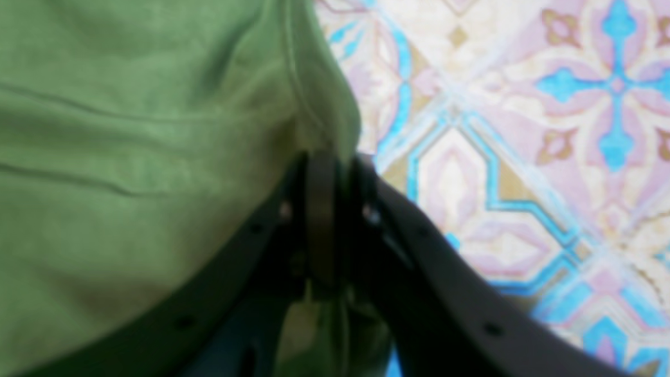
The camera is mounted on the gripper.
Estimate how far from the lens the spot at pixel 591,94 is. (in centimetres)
Its depth is about 13.9cm.
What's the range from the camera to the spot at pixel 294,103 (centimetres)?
Somewhere near 13.7cm.
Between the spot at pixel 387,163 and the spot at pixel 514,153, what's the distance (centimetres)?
approx 5.0cm
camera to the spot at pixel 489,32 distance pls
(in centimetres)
Roughly 14.2cm.
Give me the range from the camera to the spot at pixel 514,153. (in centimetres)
Roughly 14.1cm from the viewpoint.
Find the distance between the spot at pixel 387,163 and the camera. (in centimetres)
About 14.5cm.
